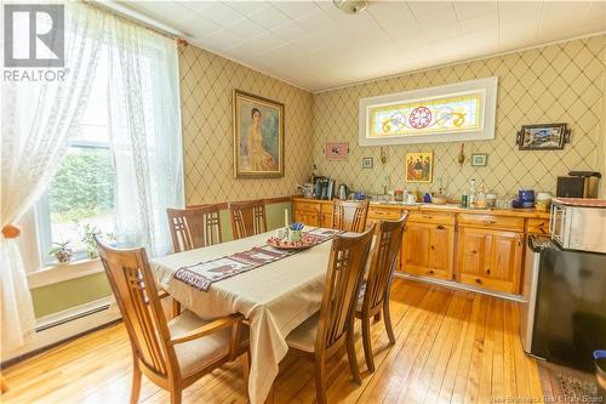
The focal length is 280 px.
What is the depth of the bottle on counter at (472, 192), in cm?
316.0
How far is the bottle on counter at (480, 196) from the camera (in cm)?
303.1
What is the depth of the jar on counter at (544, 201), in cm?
268.0
